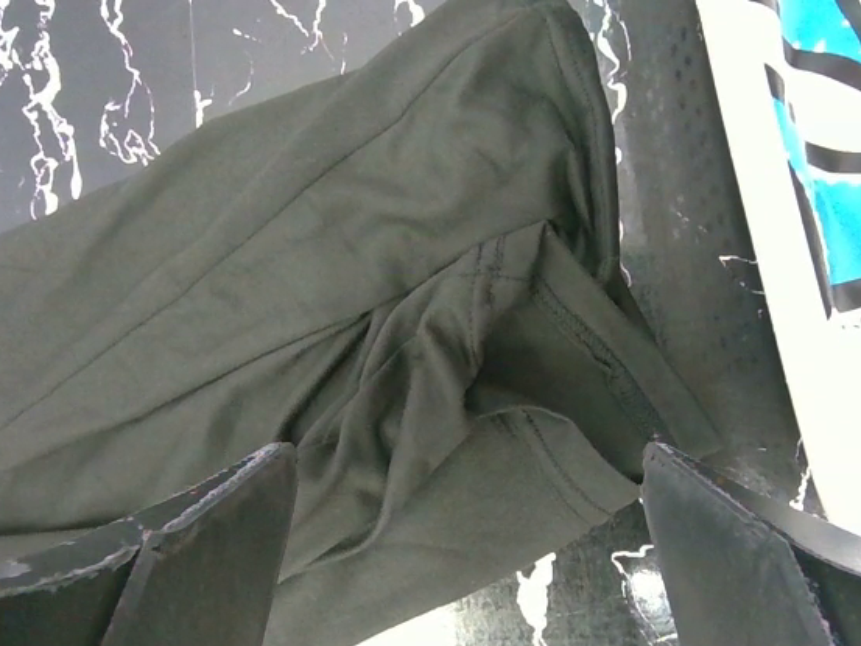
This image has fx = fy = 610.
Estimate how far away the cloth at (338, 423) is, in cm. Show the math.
Actual size ≈ 22.1 cm
Opposite edges: (193, 134), (431, 607)
Size in pixels = sqrt((431 - 193)^2 + (607 - 134)^2) = 530 px
Depth = focal length * actual size / size in pixels = 610 * 22.1 / 530 = 25.4 cm
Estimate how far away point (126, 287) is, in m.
0.264
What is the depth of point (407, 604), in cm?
22.9
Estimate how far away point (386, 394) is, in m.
0.223
